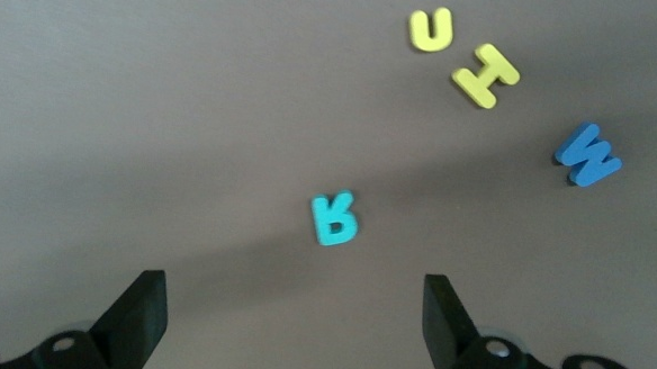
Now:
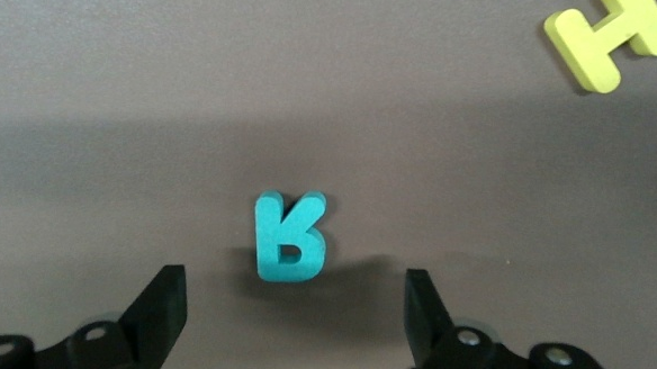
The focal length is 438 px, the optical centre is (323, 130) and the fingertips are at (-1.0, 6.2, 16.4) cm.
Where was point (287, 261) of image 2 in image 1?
[335, 232]
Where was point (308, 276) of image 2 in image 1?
[349, 238]
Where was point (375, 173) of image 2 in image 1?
[376, 173]
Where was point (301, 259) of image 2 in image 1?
[343, 229]
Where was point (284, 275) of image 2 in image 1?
[333, 240]
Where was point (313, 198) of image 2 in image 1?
[344, 193]
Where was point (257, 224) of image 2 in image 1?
[314, 214]
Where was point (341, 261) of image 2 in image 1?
[366, 226]
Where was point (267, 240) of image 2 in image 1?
[321, 222]
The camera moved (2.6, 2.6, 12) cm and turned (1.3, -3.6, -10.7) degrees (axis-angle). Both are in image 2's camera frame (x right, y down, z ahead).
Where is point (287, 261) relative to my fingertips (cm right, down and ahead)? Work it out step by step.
Match in image 1: (335, 232)
Lens distortion: small
Corrected for the turn = (335, 232) rotated by (-1.3, 3.6, 10.7) degrees = (342, 246)
Disparity in x = 342 − 287 = 55 px
Pixels from centre = 342 − 323 = 19 px
Depth = (focal length × move right − pixels from centre × move ahead) / disparity = (438 × 2.6 − 19 × 12) / 55 = (1138.8 − 228) / 55 = 910.8 / 55 = 16.6 cm
Right of the camera = (x − centre x) × depth / focal length = (287 − 323) × 16.6 / 438 = -1.4 cm
Down from the camera = (y − centre y) × depth / focal length = (261 − 130) × 16.6 / 438 = 5.0 cm
From the fingertips = (right, down, depth) − fingertips = (-1.4, 5.0, 16.6) − (-1.0, 6.2, 16.4) = (-0.4, -1.2, 0.2) cm
Is that point where the fingertips would close? maybe
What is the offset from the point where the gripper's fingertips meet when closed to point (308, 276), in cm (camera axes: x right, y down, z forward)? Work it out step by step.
Match in image 1: (349, 238)
Lens distortion: small
Corrected for the turn = (349, 238) rotated by (-1.3, 3.6, 10.7) degrees = (355, 255)
Disparity in x = 355 − 308 = 47 px
Pixels from centre = 355 − 323 = 32 px
Depth = (focal length × move right − pixels from centre × move ahead) / disparity = (438 × 2.6 − 32 × 12) / 47 = (1138.8 − 384) / 47 = 754.8 / 47 = 16.1 cm
Right of the camera = (x − centre x) × depth / focal length = (308 − 323) × 16.1 / 438 = -0.6 cm
Down from the camera = (y − centre y) × depth / focal length = (276 − 130) × 16.1 / 438 = 5.4 cm
From the fingertips = (right, down, depth) − fingertips = (-0.6, 5.4, 16.1) − (-1.0, 6.2, 16.4) = (0.4, -0.8, -0.3) cm
Is that point where the fingertips would close? yes
